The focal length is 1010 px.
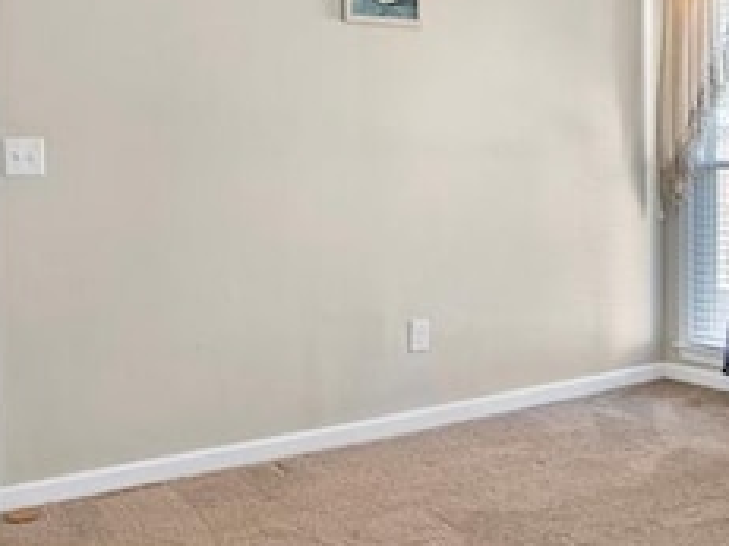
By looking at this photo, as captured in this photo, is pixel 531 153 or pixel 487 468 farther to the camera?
pixel 531 153

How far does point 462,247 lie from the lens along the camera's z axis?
163 inches

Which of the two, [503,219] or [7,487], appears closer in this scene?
[7,487]

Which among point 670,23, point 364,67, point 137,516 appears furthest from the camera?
point 670,23

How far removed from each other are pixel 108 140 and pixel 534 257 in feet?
6.31

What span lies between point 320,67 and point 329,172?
386mm

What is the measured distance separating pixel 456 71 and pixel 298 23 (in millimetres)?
745

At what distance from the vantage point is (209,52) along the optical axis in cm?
346

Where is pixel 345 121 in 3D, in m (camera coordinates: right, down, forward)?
(-0.06, -0.58, 3.78)

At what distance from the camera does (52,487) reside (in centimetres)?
330

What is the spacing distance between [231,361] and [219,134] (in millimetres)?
789

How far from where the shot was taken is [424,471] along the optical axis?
3.53 metres

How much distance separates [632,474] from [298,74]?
1.82m

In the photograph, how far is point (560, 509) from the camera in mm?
3130

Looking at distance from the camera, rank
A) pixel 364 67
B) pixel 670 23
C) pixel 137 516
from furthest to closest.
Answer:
pixel 670 23, pixel 364 67, pixel 137 516

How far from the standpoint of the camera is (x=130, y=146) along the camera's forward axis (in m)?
3.34

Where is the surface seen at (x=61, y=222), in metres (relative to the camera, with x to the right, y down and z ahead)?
(-0.94, -0.17, 3.25)

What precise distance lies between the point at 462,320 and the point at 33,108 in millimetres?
1867

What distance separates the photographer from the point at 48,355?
327 centimetres

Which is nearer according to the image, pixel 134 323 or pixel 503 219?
pixel 134 323

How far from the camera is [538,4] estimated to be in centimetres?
426

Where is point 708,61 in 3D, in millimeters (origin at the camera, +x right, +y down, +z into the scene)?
(1546, -949, 4349)

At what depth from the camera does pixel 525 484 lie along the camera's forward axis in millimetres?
3373
